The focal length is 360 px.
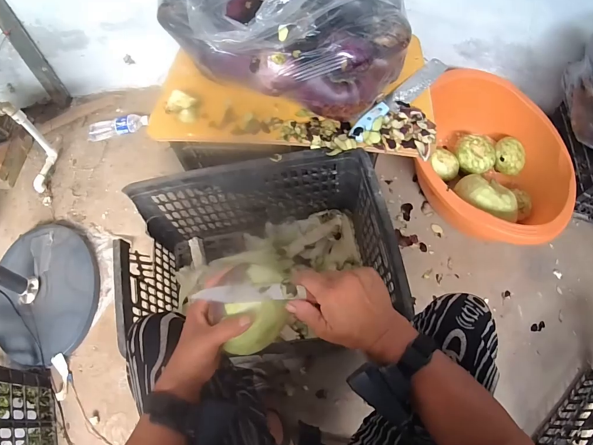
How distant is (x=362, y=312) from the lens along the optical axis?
1.177 ft

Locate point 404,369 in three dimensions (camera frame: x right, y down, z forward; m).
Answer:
(0.110, 0.142, 0.326)

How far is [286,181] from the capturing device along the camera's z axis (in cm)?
71.8

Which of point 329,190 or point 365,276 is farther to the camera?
point 329,190

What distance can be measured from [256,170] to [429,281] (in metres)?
0.50

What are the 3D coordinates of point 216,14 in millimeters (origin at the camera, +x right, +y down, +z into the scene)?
(-107, -310, 459)

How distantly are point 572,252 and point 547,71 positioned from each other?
0.56 m

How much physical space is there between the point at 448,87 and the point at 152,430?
42.70 inches

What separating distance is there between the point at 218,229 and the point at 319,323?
21.64 inches

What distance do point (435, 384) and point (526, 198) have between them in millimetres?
782

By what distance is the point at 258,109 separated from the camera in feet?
2.29

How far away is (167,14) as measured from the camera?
536mm

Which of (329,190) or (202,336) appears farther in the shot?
(329,190)

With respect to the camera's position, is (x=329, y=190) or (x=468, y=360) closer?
(x=468, y=360)

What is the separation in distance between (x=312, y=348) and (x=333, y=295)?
43.9 centimetres

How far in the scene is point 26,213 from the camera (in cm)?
95.4

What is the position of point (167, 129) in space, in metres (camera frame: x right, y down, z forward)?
(-0.257, -0.194, 0.688)

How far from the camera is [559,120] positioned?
95.4 cm

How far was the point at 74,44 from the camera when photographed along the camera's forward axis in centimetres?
94.5

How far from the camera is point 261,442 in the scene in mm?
397

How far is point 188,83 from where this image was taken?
74.2cm
